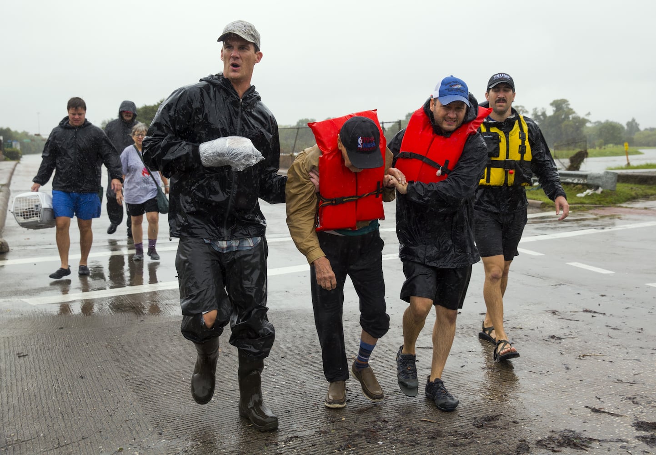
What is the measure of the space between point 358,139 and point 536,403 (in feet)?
6.43

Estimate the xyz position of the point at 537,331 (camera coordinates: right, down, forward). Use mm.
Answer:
(1803, 890, 5328)

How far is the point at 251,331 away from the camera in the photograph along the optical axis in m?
3.57

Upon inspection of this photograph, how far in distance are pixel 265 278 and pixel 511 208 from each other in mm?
2331

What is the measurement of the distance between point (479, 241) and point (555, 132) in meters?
80.5

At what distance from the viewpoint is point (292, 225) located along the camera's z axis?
144 inches

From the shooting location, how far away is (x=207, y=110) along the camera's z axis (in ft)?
11.3

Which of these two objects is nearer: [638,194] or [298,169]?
[298,169]

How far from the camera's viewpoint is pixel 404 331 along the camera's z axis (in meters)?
4.07

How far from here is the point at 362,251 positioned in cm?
380

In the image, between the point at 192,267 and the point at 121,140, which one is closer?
the point at 192,267

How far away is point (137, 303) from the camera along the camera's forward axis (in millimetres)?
6176

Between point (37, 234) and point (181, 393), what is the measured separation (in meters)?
7.98

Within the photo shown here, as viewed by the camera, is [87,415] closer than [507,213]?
Yes

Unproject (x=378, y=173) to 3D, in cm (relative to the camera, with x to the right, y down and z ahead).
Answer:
(30, -32, 371)

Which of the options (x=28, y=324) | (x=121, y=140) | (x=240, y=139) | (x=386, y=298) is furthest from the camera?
(x=121, y=140)

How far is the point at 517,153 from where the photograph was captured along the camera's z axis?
4.92 m

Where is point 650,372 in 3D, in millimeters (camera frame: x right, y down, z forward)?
(2235, 1004, 4293)

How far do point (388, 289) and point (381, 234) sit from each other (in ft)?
11.9

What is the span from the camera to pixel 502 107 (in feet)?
16.0

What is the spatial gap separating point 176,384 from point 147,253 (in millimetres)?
4900

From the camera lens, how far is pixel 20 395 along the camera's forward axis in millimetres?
3873

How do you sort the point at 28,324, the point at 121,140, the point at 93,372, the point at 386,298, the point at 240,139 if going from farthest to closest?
the point at 121,140 > the point at 386,298 > the point at 28,324 > the point at 93,372 > the point at 240,139
